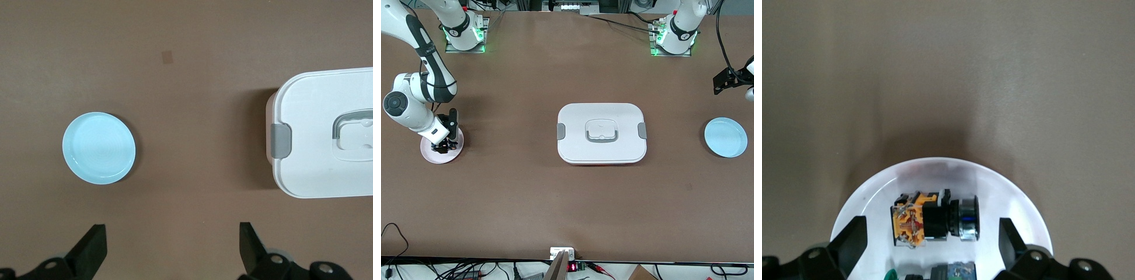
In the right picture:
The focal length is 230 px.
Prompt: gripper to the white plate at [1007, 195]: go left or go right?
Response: Right.

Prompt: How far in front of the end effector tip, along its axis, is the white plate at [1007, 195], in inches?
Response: 0.8 inches.

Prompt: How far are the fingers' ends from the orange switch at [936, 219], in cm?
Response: 0.5 centimeters.

